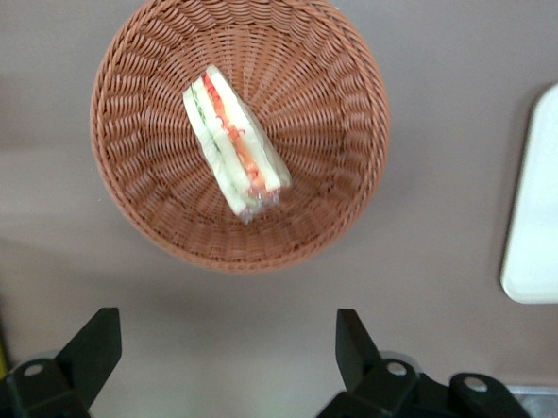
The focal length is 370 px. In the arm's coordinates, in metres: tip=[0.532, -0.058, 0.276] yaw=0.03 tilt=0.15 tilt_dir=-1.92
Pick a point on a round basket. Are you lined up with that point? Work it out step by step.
Round basket: pixel (296, 61)
Where the gripper would land: (252, 206)
Gap right in the image ≈ 0.040 m
Gap up in the image ≈ 0.117 m
Image right, in the arm's axes = (cos(yaw), sin(yaw)) = (cos(0.03), sin(0.03)) = (1.000, 0.030)
Image up, in the arm's axes = (-sin(yaw), cos(yaw)) = (-0.030, 1.000)
Move = gap right × image right + gap up × image up = 0.040 × (1.000, 0.030) + 0.117 × (-0.030, 1.000) = (0.036, 0.118) m
Goal = tip + move = (0.532, -0.058) + (0.036, 0.118) = (0.568, 0.060) m
Distance to move = √(0.036² + 0.118²) = 0.123 m
Lined up (within 0.02 m)? 0.123 ≥ 0.02, so no
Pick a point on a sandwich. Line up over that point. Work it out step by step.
Sandwich: pixel (248, 168)
Where the gripper would land: (252, 206)
Gap right in the image ≈ -0.004 m
Gap up in the image ≈ 0.029 m
Image right, in the arm's axes = (cos(yaw), sin(yaw)) = (cos(0.03), sin(0.03)) = (1.000, 0.030)
Image up, in the arm's axes = (-sin(yaw), cos(yaw)) = (-0.030, 1.000)
Move = gap right × image right + gap up × image up = -0.004 × (1.000, 0.030) + 0.029 × (-0.030, 1.000) = (-0.005, 0.029) m
Goal = tip + move = (0.532, -0.058) + (-0.005, 0.029) = (0.527, -0.029) m
Distance to move = √((-0.005)² + 0.029²) = 0.029 m
Lined up to begin with (within 0.02 m)? 0.029 ≥ 0.02, so no
